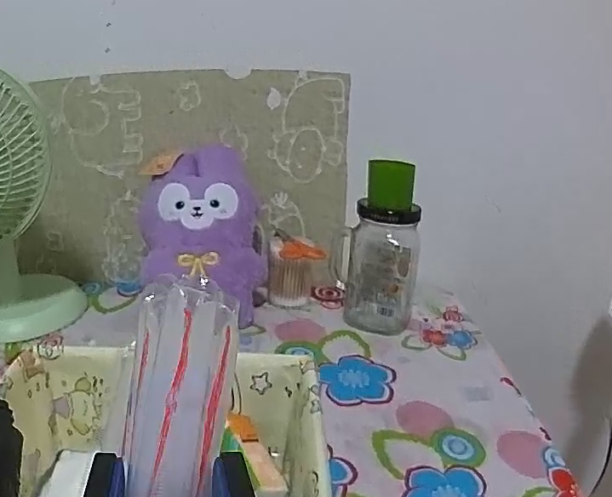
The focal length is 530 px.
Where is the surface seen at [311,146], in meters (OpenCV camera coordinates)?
(0.011, -0.130, 0.669)

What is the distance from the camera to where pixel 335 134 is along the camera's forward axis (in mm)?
668

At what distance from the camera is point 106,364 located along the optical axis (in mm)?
319

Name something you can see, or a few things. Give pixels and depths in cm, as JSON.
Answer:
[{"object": "floral tablecloth table", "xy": [452, 495], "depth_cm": 34.8}, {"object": "cotton-swab cup", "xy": [294, 270], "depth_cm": 62.5}, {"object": "green lid", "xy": [391, 183], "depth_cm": 55.1}]

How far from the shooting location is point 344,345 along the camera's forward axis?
1.827ft

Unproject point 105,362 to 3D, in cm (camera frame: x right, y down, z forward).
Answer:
(-13.1, 7.4, 31.9)

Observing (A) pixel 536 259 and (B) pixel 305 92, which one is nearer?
(B) pixel 305 92

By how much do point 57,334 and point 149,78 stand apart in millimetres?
338

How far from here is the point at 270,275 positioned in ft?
2.08

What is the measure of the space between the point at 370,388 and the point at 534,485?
0.18 metres

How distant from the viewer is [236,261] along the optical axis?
57.5 centimetres

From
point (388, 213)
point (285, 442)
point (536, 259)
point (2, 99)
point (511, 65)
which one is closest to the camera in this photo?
point (285, 442)

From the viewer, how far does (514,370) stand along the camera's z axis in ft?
2.61

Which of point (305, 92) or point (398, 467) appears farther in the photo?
point (305, 92)

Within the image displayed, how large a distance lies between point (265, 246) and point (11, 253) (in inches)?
12.39

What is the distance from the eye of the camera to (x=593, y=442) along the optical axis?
2.846 ft

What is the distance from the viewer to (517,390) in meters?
0.50

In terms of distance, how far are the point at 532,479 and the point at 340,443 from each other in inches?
6.53
